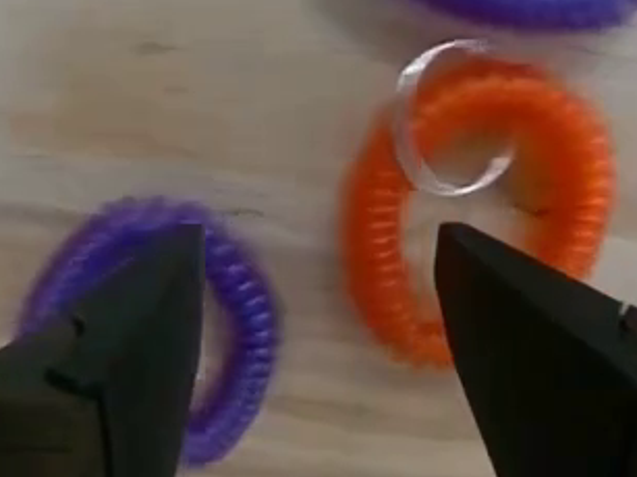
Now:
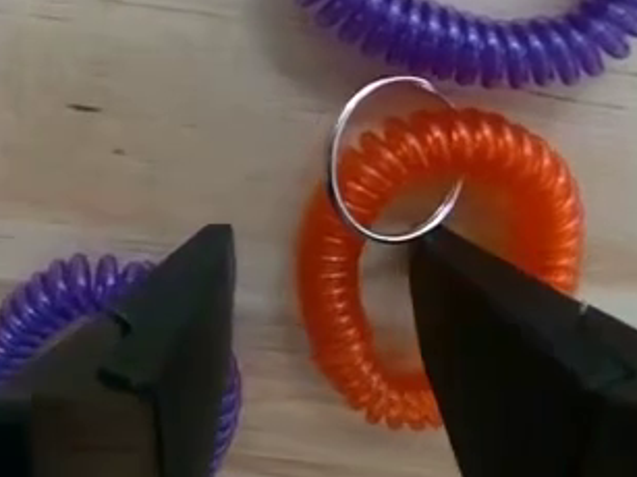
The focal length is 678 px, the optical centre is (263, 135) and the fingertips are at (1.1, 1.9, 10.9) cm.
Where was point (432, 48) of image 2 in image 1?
out of view
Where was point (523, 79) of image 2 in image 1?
[556, 27]
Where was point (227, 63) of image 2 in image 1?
[283, 6]
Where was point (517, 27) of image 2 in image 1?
out of view
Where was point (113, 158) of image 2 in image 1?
[175, 96]
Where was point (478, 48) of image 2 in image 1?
out of view
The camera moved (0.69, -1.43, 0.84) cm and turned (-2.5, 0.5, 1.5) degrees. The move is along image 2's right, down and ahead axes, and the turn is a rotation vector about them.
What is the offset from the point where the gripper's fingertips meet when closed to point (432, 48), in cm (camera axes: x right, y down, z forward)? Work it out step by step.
In image 1: out of view, so can't triangulate
Depth: about 9.2 cm
Right of the camera = (x - centre x) * depth / focal length = (432 - 263) * 9.2 / 678 = 2.3 cm
Down from the camera = (y - centre y) * depth / focal length = (48 - 135) * 9.2 / 678 = -1.2 cm
From the fingertips = (right, down, depth) - fingertips = (2.3, -1.2, 9.2) - (1.1, 1.9, 10.9) = (1.2, -3.1, -1.7) cm
Between the fingers? no
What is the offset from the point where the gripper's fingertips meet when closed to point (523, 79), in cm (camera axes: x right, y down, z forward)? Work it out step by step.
In image 1: (556, 27)
Lens distortion: small
Without the rotation = (556, 27) rotated by (2.5, -0.5, -1.5) degrees = (548, -11)
Shift in y = -11 - 79 = -90 px
Pixels from centre = -11 - 135 = -146 px
Depth = (focal length * move down - pixels from centre * move ahead) / shift = (678 * (-1.43) - (-146) * 0.84) / (-90) = (-969.54 - (-122.64)) / (-90) = -846.9 / (-90) = 9.4 cm
Right of the camera = (x - centre x) * depth / focal length = (523 - 263) * 9.4 / 678 = 3.6 cm
Down from the camera = (y - centre y) * depth / focal length = (79 - 135) * 9.4 / 678 = -0.8 cm
From the fingertips = (right, down, depth) - fingertips = (3.6, -0.8, 9.4) - (1.1, 1.9, 10.9) = (2.5, -2.7, -1.5) cm
Between the fingers? no
